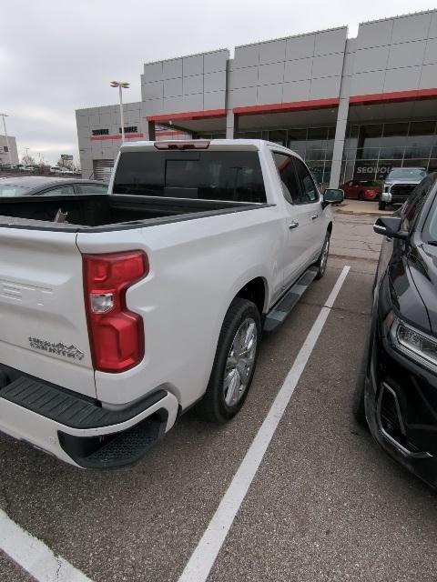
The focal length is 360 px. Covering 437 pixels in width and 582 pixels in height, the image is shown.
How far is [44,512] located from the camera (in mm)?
1961

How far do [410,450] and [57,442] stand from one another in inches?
67.6

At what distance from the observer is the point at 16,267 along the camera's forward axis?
158 centimetres

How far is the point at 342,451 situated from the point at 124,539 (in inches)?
57.4

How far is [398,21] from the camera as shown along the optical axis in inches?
700

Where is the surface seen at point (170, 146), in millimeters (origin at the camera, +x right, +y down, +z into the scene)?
(-452, -1365, 3438)

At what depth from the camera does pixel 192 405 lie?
2.09 m

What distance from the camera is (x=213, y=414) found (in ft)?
7.93

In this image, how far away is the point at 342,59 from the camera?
19.0 metres

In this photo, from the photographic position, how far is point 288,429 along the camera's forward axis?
2650 mm

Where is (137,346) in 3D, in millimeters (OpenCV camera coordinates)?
(-347, 241, 1565)

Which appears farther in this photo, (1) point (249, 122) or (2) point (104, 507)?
(1) point (249, 122)

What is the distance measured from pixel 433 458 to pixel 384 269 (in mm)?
1826

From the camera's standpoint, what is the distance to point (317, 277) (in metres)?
6.20

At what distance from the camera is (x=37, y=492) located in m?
2.08

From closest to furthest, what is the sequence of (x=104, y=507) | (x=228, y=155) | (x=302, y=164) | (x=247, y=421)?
(x=104, y=507) → (x=247, y=421) → (x=228, y=155) → (x=302, y=164)

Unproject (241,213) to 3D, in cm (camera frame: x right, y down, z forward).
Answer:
(15, -51, 239)

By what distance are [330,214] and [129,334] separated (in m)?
5.18

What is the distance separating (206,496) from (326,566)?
0.70m

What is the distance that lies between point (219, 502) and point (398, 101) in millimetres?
22568

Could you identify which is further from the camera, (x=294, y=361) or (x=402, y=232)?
(x=294, y=361)

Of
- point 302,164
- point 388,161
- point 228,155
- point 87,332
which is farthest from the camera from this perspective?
point 388,161

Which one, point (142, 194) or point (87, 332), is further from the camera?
point (142, 194)
